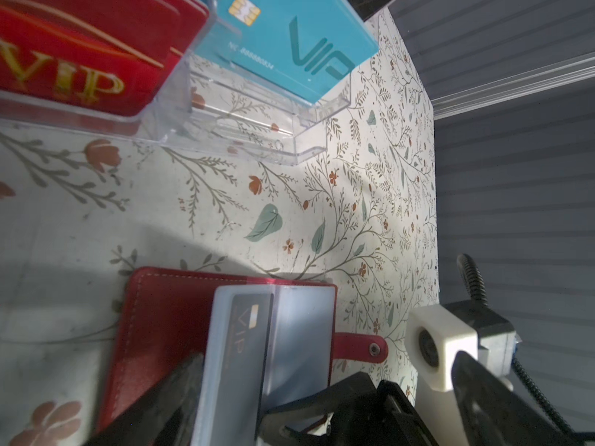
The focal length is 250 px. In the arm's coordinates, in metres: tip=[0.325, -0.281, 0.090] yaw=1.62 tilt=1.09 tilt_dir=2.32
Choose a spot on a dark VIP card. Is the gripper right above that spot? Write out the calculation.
Dark VIP card: at (250, 314)
Spot straight below the gripper: (237, 345)
Offset right in the image: about 0.010 m
Offset up in the image: about 0.011 m
Image right, in the arm's axes = (cos(yaw), sin(yaw)) = (cos(1.62), sin(1.62)) = (-0.049, 0.999)
Image up, in the arm's axes = (-sin(yaw), cos(yaw)) = (-0.999, -0.049)
Move = offset right * image right + offset up * image up = 0.010 * (-0.049, 0.999) + 0.011 * (-0.999, -0.049) = (-0.011, 0.009) m
New position = tip + move = (0.325, -0.281) + (-0.011, 0.009) = (0.314, -0.272) m
Distance to move = sqrt((-0.011)^2 + 0.009^2) = 0.014 m
Lined up (within 0.02 m)? 0.014 < 0.02, so yes
